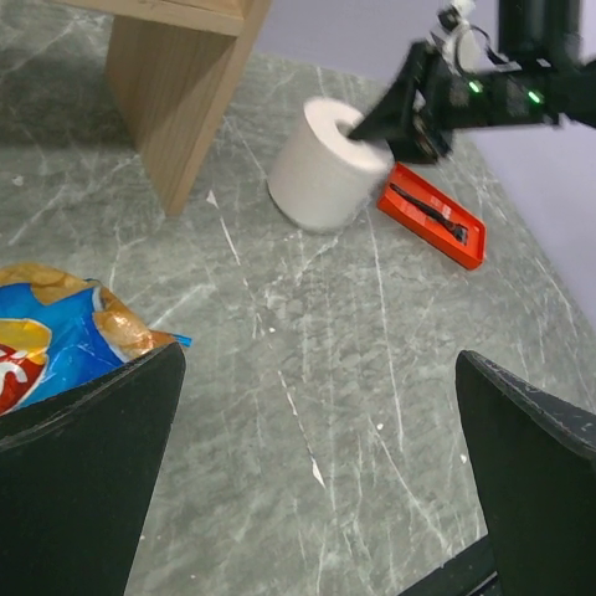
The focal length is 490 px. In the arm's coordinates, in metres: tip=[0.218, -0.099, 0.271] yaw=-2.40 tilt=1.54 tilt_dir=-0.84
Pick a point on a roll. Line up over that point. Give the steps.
Roll: pixel (325, 176)
Going straight down, the gripper lands at: (138, 527)
Error right in the picture: about 0.090 m
Error up in the picture: about 0.344 m
Picture right, in the arm's axes = (cos(yaw), sin(yaw)) = (cos(-2.40), sin(-2.40)) = (-0.737, -0.675)
Picture up, in the arm's axes = (-sin(yaw), cos(yaw)) = (0.675, -0.737)
Move = error right * picture right + error up * picture up = 0.090 * (-0.737, -0.675) + 0.344 * (0.675, -0.737) = (0.166, -0.314) m
Goal = tip + move = (0.218, -0.099) + (0.166, -0.314) = (0.384, -0.413) m
Distance to move = sqrt(0.166^2 + (-0.314)^2) = 0.355 m
Lined up before moving (within 0.02 m)? 0.355 >= 0.02, so no
